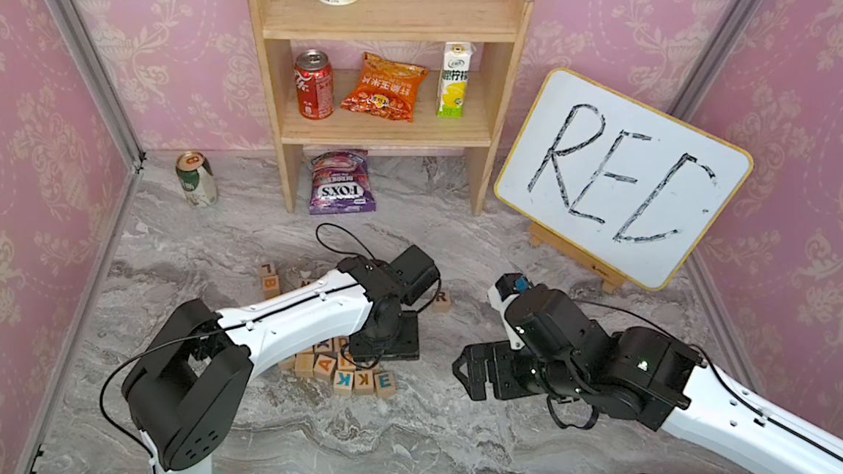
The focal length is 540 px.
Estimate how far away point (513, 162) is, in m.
1.048
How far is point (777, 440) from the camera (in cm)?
44.7
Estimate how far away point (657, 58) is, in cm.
106.8
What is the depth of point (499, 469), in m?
0.817
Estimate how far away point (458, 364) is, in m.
0.710
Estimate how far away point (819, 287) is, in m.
0.828
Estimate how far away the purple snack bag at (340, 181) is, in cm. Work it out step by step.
Edges: (311, 183), (369, 179)
Real size ~ 12.3 cm
Size in the image = sqrt((369 - 311)**2 + (183 - 179)**2) = 58 px
Distance from the camera = focal length * real size / size in the image = 540 * 12.3 / 58 = 114.5 cm
